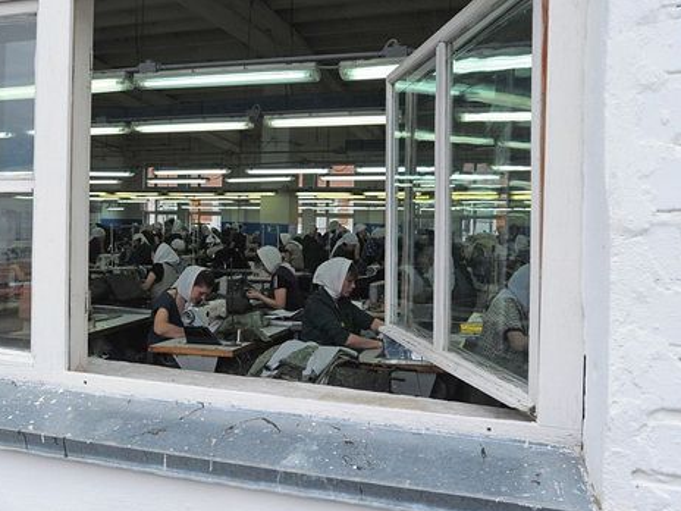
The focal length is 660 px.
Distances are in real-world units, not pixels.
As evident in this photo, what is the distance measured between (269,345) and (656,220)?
4487 millimetres

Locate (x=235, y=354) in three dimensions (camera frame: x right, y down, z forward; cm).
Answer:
(-78, 73, 483)

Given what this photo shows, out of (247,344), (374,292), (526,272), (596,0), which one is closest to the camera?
(596,0)

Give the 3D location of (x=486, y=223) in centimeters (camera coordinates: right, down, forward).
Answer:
(54, -12, 249)

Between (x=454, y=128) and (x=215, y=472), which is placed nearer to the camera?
(x=215, y=472)

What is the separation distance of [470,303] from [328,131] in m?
14.3

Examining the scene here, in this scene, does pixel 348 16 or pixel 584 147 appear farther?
pixel 348 16

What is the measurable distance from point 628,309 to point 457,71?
4.58ft

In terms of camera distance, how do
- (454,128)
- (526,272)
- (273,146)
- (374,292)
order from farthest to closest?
(273,146) → (374,292) → (454,128) → (526,272)

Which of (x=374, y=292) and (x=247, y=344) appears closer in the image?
(x=247, y=344)

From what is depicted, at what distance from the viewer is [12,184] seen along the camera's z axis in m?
2.13

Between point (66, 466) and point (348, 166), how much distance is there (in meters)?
13.9

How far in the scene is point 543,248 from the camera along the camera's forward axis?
167cm

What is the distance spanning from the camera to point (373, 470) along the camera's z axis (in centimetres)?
154

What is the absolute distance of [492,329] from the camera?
2279 mm

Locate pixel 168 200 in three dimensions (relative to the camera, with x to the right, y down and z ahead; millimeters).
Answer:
(-6345, -2024, 23568)

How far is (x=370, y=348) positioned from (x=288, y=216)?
18003mm

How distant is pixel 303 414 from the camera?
1.85 metres

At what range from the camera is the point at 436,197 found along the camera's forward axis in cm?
261

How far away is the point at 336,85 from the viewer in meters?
12.0

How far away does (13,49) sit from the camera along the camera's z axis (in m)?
2.19

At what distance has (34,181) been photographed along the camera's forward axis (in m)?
2.04

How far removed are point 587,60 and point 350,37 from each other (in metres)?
7.97
